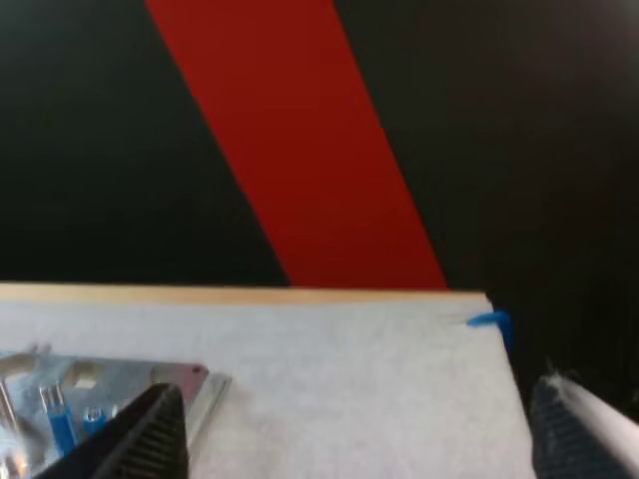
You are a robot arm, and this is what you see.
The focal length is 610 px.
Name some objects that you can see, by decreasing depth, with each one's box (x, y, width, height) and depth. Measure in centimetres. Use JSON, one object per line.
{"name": "blue tape", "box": [467, 310, 47, 43], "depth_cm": 76.3}
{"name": "metal tray", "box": [0, 350, 230, 127], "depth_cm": 60.7}
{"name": "metal rod", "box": [0, 378, 20, 55], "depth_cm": 54.3}
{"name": "blue tape", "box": [47, 406, 30, 50], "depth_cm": 49.1}

